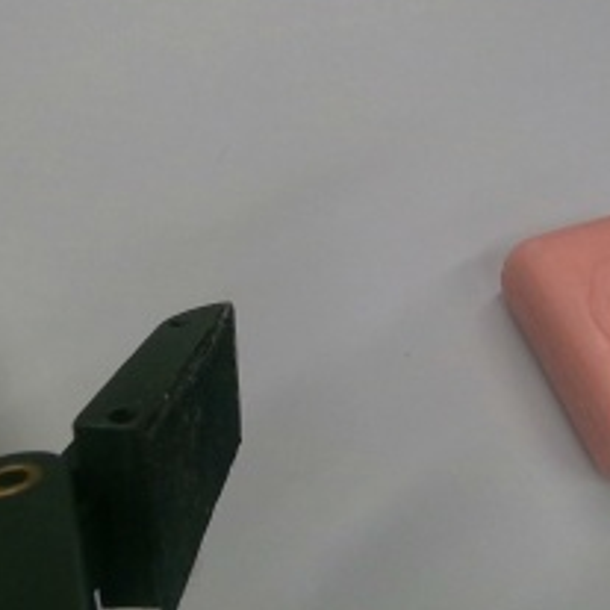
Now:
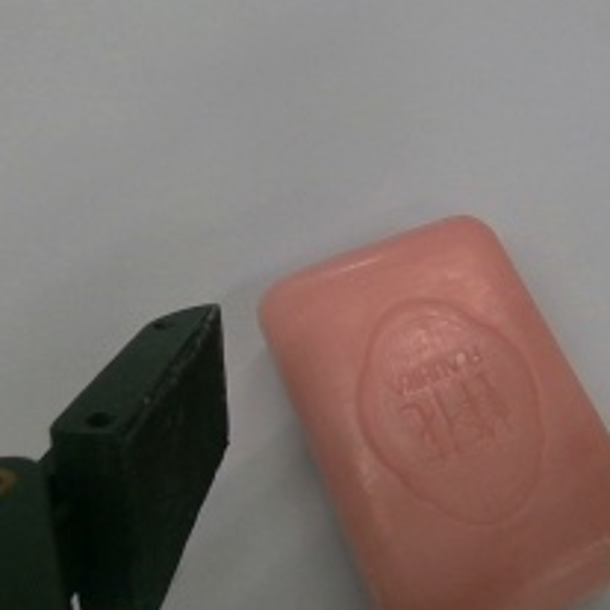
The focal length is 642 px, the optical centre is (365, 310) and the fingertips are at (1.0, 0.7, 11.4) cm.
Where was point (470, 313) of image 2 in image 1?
out of view
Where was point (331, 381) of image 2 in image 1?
[571, 294]
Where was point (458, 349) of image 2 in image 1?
out of view
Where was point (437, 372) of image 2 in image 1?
out of view
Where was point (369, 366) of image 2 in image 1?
[594, 287]
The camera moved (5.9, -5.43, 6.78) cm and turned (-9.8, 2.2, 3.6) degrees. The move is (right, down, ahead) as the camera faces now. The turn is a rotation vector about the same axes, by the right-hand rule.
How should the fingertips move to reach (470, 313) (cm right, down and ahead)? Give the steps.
Same point in image 1: out of view, so can't triangulate
Depth ≈ 12.7 cm
Right of the camera = (x - centre x) * depth / focal length = (470 - 365) * 12.7 / 642 = 2.1 cm
Down from the camera = (y - centre y) * depth / focal length = (313 - 310) * 12.7 / 642 = 0.1 cm
Offset = (right, down, depth) - fingertips = (2.1, 0.1, 12.7) - (1.0, 0.7, 11.4) = (1.1, -0.6, 1.3) cm
Between the fingers? maybe
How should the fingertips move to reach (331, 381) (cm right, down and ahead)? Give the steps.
Same point in image 1: (571, 294)
Lens distortion: small
Corrected for the turn = (571, 294) rotated by (9.8, -2.2, -3.6) degrees = (543, 171)
Parallax in x = 543 - 331 = 212 px
Pixels from centre = 543 - 365 = 178 px
Depth = (focal length * move right - pixels from centre * move ahead) / parallax = (642 * 5.9 - 178 * 6.78) / 212 = (3787.8 - 1206.84) / 212 = 2580.96 / 212 = 12.2 cm
Right of the camera = (x - centre x) * depth / focal length = (331 - 365) * 12.2 / 642 = -0.6 cm
Down from the camera = (y - centre y) * depth / focal length = (381 - 310) * 12.2 / 642 = 1.3 cm
Offset = (right, down, depth) - fingertips = (-0.6, 1.3, 12.2) - (1.0, 0.7, 11.4) = (-1.6, 0.6, 0.8) cm
Between the fingers? maybe
